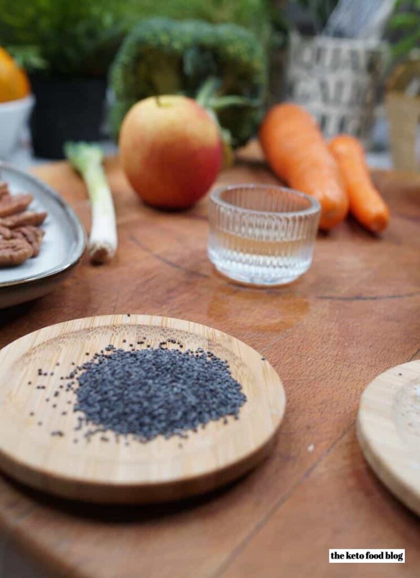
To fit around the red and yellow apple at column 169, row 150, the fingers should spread 2.8in.
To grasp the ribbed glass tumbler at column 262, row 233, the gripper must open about 2.5in.
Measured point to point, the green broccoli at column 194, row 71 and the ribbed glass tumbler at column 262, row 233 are 10.0in apart.
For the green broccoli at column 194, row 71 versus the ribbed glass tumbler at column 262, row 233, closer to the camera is the ribbed glass tumbler.
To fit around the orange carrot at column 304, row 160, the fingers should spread 1.8in.
